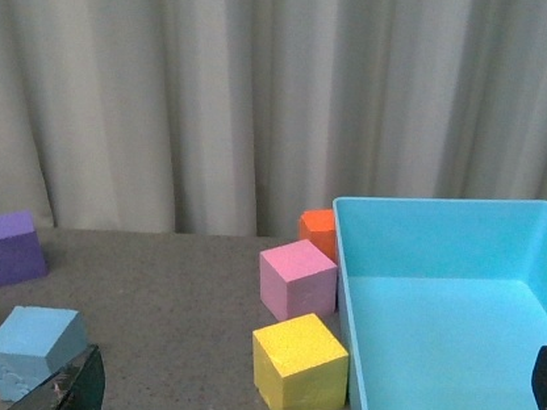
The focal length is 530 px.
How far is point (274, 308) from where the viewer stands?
55.4cm

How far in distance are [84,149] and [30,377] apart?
1.129 feet

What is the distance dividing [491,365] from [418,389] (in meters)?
0.082

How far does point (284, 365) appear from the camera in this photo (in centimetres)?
40.0

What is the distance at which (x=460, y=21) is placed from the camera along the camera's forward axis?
58.8 cm

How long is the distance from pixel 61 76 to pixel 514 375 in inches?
23.84

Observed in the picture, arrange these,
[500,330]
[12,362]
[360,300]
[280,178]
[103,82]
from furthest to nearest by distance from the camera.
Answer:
1. [280,178]
2. [103,82]
3. [360,300]
4. [500,330]
5. [12,362]

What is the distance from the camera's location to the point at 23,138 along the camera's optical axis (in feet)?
2.201

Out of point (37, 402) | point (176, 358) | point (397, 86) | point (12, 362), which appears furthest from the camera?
point (397, 86)

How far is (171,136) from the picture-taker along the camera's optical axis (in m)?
0.698

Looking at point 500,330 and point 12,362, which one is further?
point 500,330

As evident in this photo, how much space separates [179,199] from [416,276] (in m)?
0.338

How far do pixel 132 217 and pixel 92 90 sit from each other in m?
0.177

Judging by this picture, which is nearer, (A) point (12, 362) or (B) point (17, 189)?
(A) point (12, 362)

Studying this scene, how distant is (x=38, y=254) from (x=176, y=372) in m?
0.249

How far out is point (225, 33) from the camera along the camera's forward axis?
60.0 cm

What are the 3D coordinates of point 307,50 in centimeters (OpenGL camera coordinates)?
(4.0, 18.3, -63.9)

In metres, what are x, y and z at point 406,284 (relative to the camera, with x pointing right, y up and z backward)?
(0.156, -0.094, -0.611)

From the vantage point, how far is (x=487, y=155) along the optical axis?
720mm

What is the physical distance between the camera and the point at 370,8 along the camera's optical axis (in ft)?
2.091

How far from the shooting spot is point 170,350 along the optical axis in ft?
1.668

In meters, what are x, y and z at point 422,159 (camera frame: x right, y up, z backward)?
(0.192, 0.058, -0.684)

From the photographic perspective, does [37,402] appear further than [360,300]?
No
